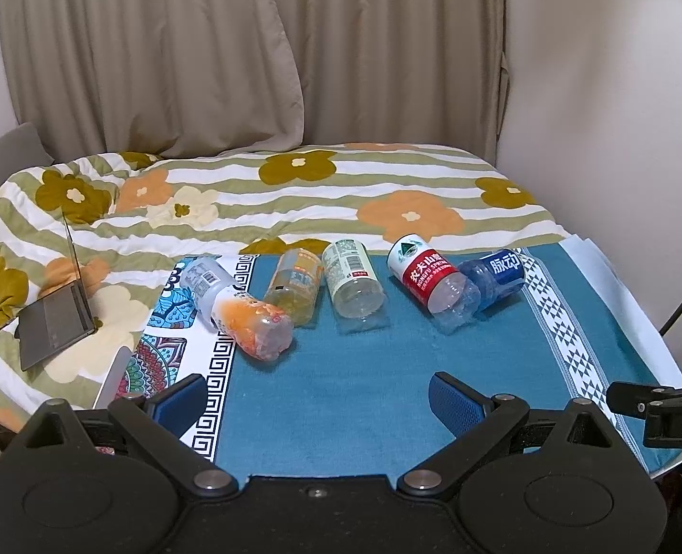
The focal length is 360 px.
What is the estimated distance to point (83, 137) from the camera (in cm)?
121.0

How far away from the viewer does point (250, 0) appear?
3.214 feet

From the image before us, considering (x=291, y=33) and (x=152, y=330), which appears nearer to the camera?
(x=152, y=330)

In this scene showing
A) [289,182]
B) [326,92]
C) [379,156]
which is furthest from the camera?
[326,92]

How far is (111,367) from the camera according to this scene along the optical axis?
12.39 inches

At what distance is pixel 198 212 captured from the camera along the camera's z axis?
101.4 cm

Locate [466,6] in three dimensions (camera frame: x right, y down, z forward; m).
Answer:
(0.547, -1.139, 1.106)

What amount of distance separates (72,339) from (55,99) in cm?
123.4

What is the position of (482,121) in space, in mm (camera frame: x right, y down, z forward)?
(645, -707, 1415)

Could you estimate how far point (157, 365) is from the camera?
36.6 cm

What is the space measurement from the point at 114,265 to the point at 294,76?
35.41 inches

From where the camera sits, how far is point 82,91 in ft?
3.521

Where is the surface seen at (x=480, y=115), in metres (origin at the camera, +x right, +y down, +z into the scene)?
(0.639, -0.737, 1.412)

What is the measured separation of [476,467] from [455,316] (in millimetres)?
358

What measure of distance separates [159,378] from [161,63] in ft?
4.624

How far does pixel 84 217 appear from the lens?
961 millimetres

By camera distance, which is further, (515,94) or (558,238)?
(515,94)

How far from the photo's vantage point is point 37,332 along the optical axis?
607mm

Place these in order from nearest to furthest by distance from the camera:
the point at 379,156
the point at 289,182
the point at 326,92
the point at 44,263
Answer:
the point at 44,263
the point at 289,182
the point at 379,156
the point at 326,92

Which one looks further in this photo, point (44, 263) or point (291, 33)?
point (291, 33)

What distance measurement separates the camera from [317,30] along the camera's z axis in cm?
117.2

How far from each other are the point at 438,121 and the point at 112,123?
144.6 centimetres

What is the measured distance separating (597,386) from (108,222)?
1.279m
